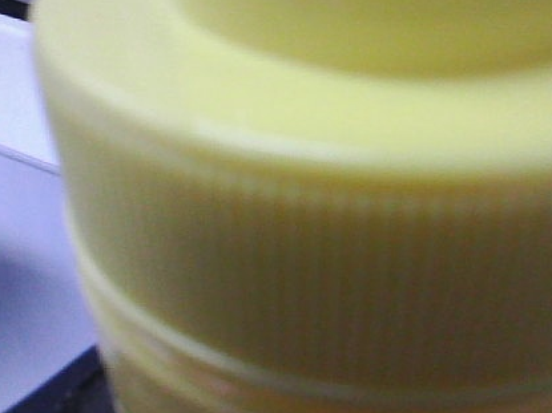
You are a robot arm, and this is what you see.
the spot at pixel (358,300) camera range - 7.2 centimeters
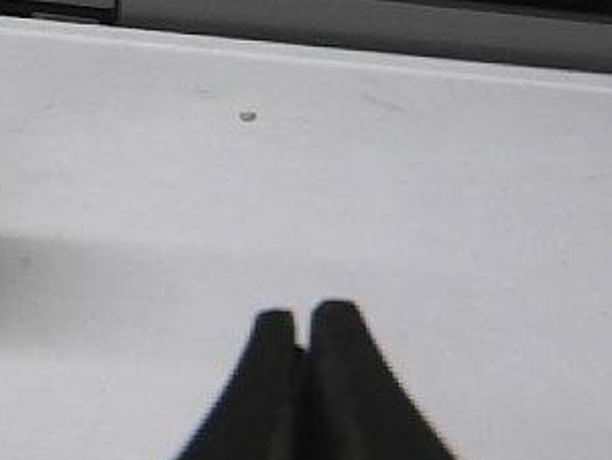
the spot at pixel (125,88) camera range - 51.6 centimeters
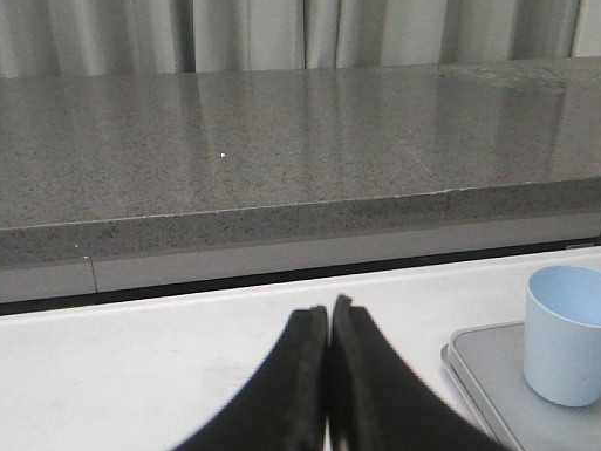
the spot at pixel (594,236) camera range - 69.7 centimeters
